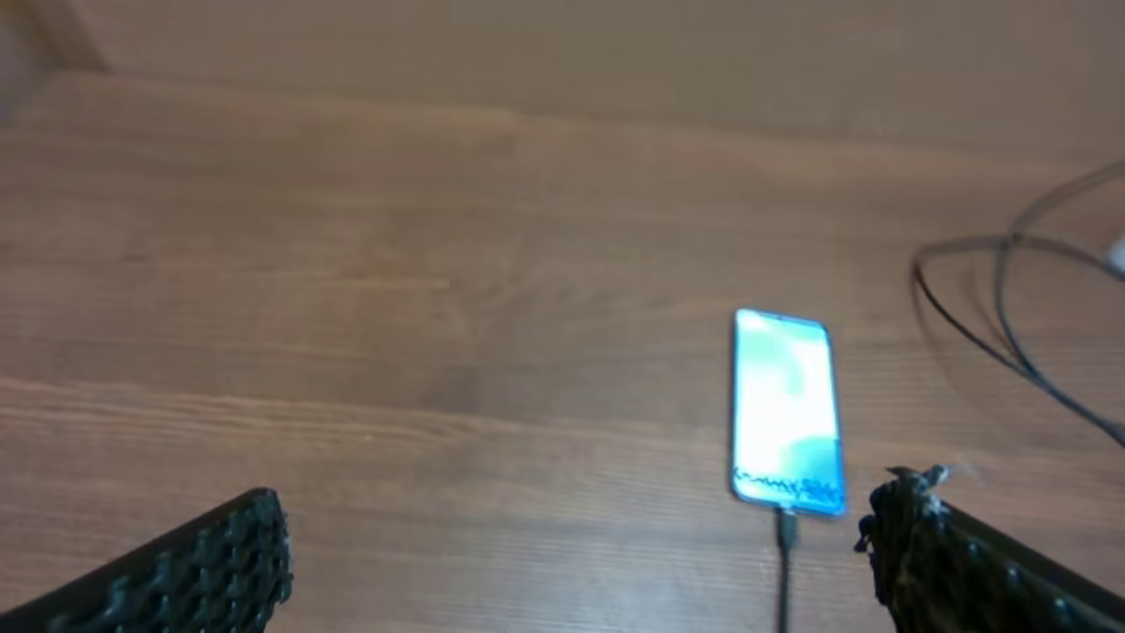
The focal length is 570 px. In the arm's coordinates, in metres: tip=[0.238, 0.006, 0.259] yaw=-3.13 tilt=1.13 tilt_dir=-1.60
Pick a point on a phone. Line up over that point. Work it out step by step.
Phone: pixel (786, 473)
Going straight down, the gripper lands: below the picture
Error right in the picture: about 0.176 m
Error up in the picture: about 0.126 m
Picture right, in the arm's axes = (cos(yaw), sin(yaw)) = (cos(-3.13), sin(-3.13)) = (-1.000, -0.012)
Picture up, in the arm's axes = (-sin(yaw), cos(yaw)) = (0.012, -1.000)
Move = error right * picture right + error up * picture up = 0.176 * (-1.000, -0.012) + 0.126 * (0.012, -1.000) = (-0.174, -0.128) m
New position = tip + move = (0.238, 0.006) + (-0.174, -0.128) = (0.064, -0.122) m
Distance to move = sqrt((-0.174)^2 + (-0.128)^2) = 0.216 m
Lined up before moving (within 0.02 m)? 0.216 >= 0.02, so no
